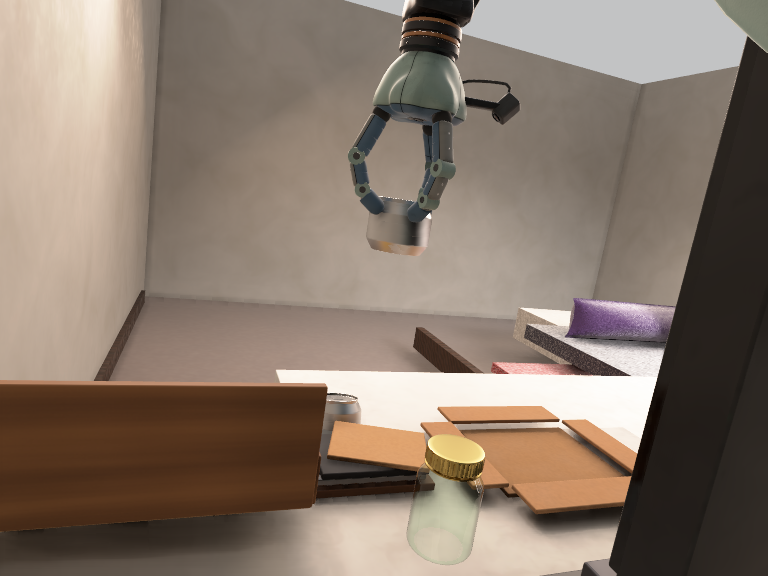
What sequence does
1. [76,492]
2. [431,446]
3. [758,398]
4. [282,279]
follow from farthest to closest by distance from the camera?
[282,279], [431,446], [76,492], [758,398]

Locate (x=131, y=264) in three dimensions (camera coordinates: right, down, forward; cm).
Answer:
(-169.2, -15.8, 338.7)

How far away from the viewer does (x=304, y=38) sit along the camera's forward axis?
13.994 ft

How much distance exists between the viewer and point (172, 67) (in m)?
4.002

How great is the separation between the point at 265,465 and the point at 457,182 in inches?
188.90

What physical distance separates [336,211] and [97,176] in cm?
269.5

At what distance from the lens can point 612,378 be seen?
1.176m

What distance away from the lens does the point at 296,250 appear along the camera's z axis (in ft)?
15.243

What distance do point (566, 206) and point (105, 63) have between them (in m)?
4.625

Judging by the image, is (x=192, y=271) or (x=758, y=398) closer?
(x=758, y=398)

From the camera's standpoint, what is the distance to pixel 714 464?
22.9 cm

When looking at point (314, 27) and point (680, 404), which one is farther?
point (314, 27)

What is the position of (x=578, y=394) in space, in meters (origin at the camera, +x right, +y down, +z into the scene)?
(0.398, 0.218, 1.033)

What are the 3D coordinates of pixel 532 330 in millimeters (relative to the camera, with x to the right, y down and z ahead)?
(835, 239, 2840)

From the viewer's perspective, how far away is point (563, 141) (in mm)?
5296

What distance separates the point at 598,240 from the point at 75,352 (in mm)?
5291

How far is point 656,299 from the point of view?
5.067 metres

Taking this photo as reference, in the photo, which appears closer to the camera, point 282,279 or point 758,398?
point 758,398

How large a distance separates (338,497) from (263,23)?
4.412 meters

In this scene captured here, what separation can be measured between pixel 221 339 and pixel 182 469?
3.253m

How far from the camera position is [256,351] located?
133.33 inches

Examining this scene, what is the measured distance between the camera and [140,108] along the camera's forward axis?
322.0cm

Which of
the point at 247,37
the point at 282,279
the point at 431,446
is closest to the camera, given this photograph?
the point at 431,446
